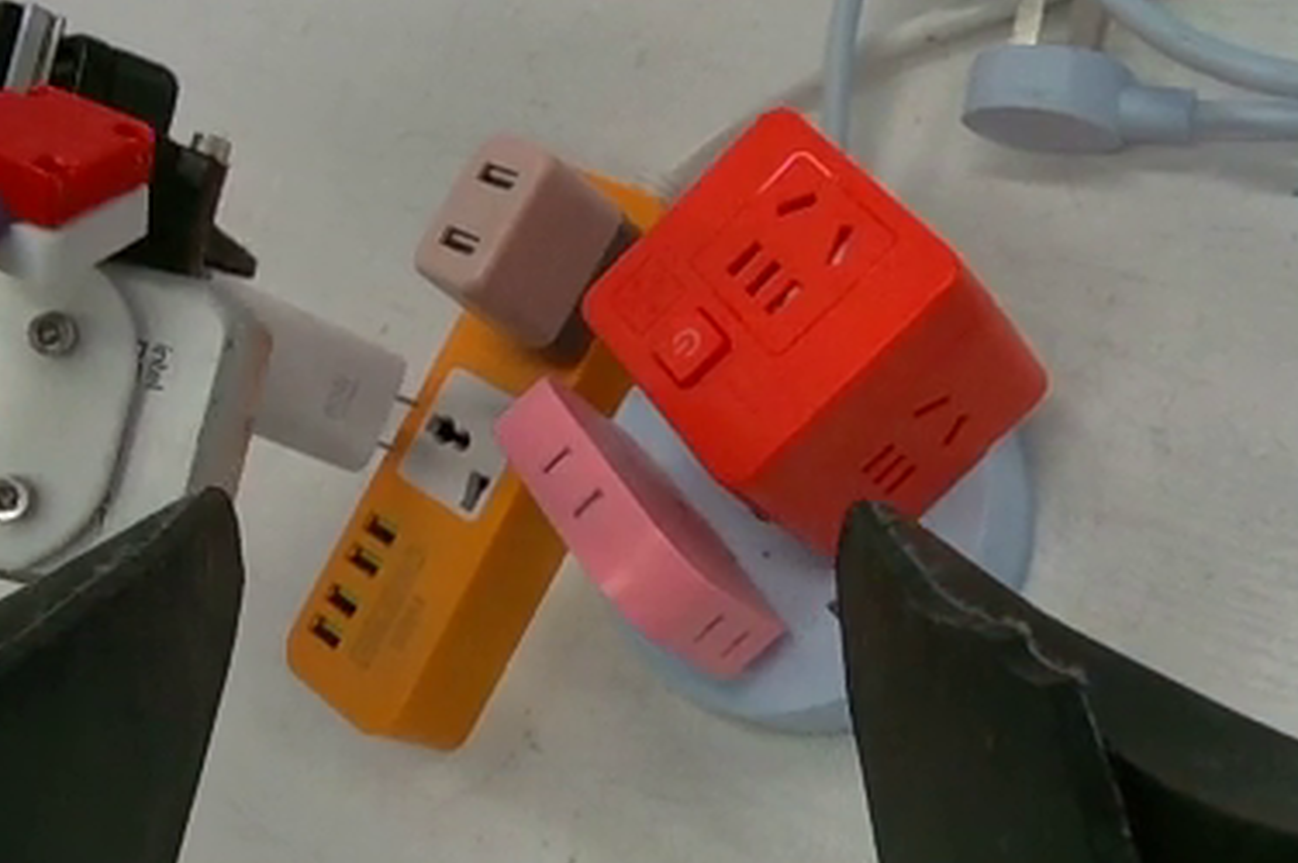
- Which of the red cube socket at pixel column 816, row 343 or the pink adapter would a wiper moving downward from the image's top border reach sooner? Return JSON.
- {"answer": "the red cube socket"}
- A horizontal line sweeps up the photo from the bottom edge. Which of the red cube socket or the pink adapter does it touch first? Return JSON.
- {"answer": "the pink adapter"}
